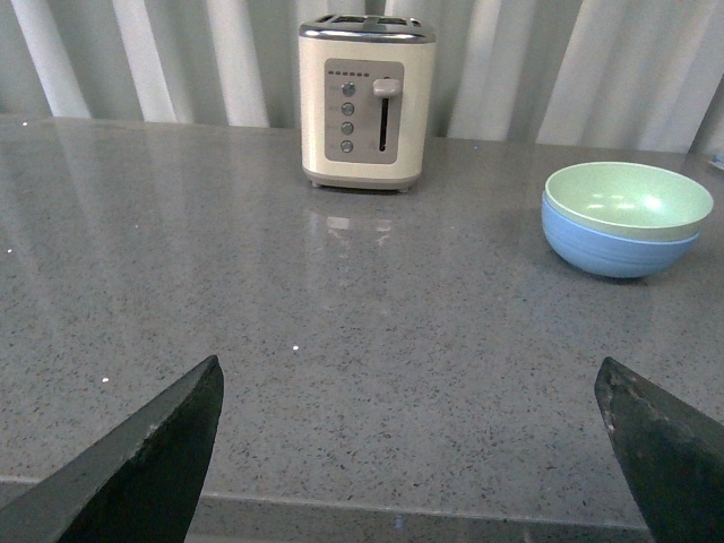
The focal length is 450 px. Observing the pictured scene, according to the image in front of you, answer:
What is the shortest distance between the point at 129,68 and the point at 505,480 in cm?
86.3

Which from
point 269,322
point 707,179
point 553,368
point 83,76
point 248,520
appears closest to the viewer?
point 248,520

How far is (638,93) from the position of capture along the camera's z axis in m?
0.741

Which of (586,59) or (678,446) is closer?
(678,446)

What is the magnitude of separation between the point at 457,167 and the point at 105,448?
67.3cm

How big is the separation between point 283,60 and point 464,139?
1.121 feet

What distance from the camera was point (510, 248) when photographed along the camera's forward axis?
1.527ft

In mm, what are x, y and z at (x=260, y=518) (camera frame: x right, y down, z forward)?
(-51, 121, 226)

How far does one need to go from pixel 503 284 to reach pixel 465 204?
7.23 inches

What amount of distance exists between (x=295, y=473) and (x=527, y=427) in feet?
0.456

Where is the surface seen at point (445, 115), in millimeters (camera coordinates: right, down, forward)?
(145, -282, 782)

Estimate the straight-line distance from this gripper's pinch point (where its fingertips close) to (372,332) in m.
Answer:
0.241

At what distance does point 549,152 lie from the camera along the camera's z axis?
780 mm

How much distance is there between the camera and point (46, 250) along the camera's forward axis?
428 millimetres

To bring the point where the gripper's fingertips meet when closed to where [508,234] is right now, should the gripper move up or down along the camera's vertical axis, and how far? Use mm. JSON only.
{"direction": "up", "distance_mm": 69}

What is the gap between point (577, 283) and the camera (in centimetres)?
41.1

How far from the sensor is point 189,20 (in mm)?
739

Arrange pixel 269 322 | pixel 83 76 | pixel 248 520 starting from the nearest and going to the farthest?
pixel 248 520
pixel 269 322
pixel 83 76

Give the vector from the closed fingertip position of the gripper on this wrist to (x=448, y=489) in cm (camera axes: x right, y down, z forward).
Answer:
(3.6, 8.9, 13.2)

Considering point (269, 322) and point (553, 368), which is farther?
point (269, 322)

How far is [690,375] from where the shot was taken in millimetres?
316

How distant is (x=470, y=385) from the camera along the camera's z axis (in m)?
0.298

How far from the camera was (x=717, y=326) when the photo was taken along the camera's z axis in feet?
1.196

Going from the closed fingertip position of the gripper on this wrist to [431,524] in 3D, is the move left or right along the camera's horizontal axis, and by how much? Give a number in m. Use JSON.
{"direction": "right", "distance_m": 0.026}

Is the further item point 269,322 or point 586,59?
point 586,59

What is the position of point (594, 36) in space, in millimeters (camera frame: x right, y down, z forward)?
(355, -368, 682)
